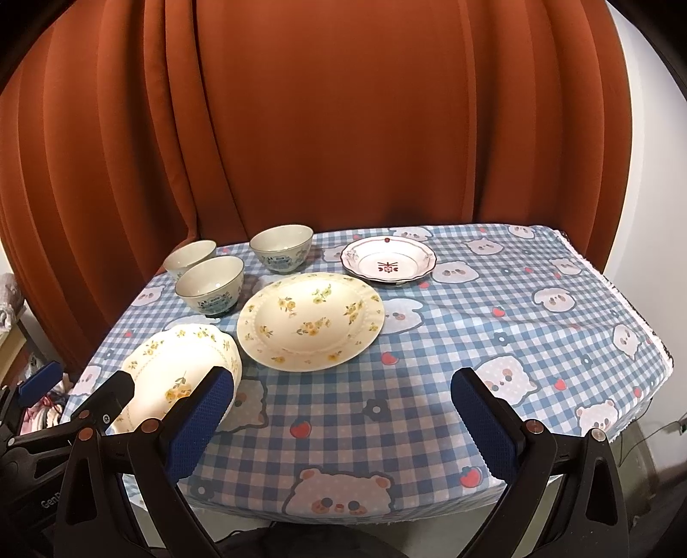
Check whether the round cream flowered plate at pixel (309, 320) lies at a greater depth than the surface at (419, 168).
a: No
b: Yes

a

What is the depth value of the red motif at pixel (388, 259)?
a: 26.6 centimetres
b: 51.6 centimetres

b

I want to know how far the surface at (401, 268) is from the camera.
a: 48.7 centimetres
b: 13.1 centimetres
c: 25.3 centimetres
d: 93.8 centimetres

a

